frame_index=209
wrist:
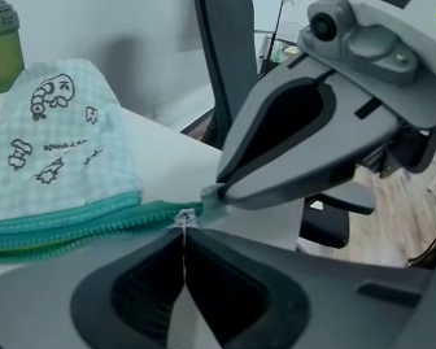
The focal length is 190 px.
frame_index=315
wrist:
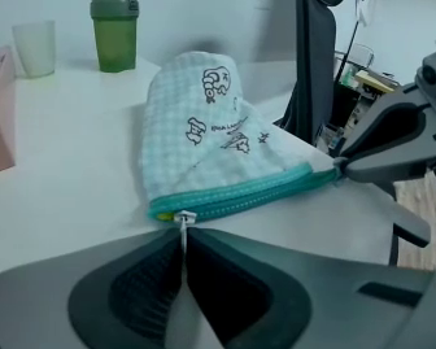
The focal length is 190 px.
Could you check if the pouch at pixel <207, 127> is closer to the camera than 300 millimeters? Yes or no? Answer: yes
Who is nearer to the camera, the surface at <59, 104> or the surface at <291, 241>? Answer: the surface at <291, 241>
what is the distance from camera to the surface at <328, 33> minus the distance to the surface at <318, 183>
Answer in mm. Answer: 328 millimeters
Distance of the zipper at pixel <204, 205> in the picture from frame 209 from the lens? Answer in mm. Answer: 135 millimeters
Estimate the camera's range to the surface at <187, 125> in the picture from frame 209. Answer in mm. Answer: 1486 millimeters
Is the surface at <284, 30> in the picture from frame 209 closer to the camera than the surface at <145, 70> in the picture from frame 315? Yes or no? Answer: no
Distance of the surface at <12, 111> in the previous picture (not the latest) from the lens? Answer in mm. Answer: 101 millimeters
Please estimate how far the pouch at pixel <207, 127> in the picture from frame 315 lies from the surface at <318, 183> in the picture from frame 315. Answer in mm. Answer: 111 millimeters
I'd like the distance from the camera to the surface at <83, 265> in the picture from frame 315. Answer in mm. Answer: 105 millimeters
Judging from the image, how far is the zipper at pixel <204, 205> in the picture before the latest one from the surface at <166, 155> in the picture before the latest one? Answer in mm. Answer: 67 millimeters
